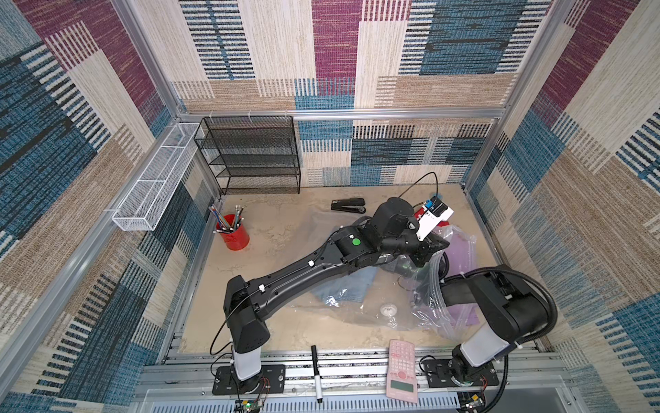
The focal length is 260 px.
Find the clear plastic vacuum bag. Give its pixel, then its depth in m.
(397, 290), 0.797 m
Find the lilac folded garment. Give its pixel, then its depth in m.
(463, 255), 0.773 m
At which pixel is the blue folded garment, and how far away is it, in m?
(352, 287), 0.810 m
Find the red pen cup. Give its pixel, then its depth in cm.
(237, 239), 98.3 cm
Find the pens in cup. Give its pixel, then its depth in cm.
(225, 229), 89.2 cm
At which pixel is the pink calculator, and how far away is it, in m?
(401, 359), 0.767 m
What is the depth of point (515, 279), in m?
0.513
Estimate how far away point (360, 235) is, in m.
0.529
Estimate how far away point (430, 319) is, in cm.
63.0
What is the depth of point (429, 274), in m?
0.658
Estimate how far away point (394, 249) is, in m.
0.550
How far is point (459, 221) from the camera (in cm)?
111.4
